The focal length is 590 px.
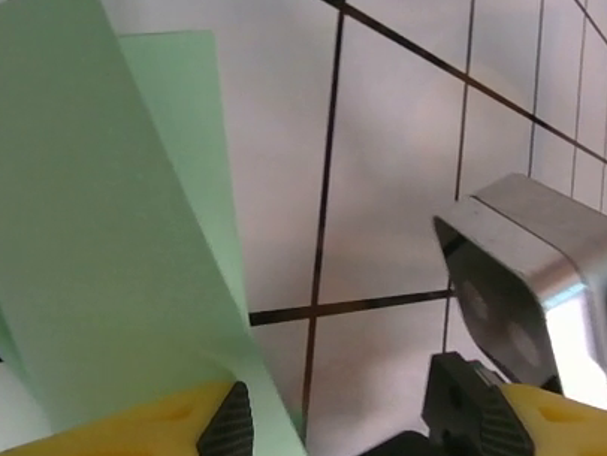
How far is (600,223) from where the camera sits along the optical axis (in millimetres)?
111

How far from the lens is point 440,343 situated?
26.8cm

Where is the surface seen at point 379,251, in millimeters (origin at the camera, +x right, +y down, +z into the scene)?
(29, 9, 221)

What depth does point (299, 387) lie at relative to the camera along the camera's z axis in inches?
7.53

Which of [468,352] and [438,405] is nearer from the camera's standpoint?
[438,405]

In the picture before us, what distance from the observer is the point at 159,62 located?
13.6 centimetres

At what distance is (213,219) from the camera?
153 mm

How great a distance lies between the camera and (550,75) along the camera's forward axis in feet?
1.195

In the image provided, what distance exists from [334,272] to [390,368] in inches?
2.33

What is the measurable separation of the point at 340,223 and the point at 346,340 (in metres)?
0.042

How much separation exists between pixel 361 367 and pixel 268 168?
8.9 centimetres

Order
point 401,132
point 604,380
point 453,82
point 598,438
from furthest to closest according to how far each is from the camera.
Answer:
point 453,82
point 401,132
point 604,380
point 598,438

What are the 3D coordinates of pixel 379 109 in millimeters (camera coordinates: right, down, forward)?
(28, -43, 213)

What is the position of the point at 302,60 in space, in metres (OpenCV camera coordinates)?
(0.000, -0.051, 0.178)

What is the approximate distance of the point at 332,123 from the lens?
0.630 feet

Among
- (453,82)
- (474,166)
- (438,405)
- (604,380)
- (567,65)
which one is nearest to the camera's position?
(604,380)

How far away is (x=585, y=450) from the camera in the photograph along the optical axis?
0.224ft

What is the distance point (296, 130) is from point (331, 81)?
0.023 m

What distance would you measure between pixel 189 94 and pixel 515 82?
0.762 ft

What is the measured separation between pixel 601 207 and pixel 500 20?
28.4 centimetres

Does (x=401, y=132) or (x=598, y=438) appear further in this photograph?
(x=401, y=132)

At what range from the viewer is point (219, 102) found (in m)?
0.151

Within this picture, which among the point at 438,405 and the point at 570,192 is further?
the point at 570,192
